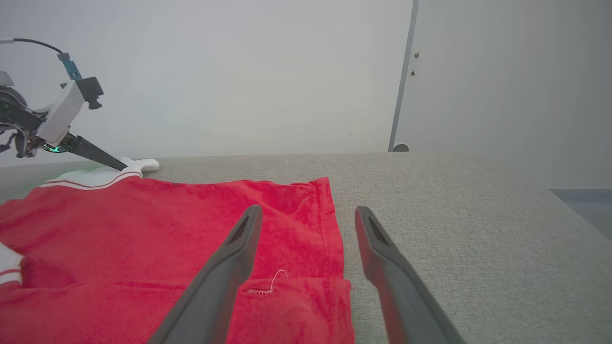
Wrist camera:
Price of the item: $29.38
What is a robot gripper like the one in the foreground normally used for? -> It is used for grasping and moving objects.
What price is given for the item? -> $29.38
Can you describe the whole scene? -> A red cloth item, which looks like a garment with white trim, is spread over a speckled grey surface in front of pale walls. Two dark gripper fingers reach in from the bottom of the view. At the left, another robot arm with a cable reaches toward the white edge of the cloth.
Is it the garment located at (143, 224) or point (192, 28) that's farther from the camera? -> Point (192, 28) is deeper.
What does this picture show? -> A red piece of fabric with white trim lies on a grey surface, with two gripper fingers in the foreground and part of a robot arm at the left.
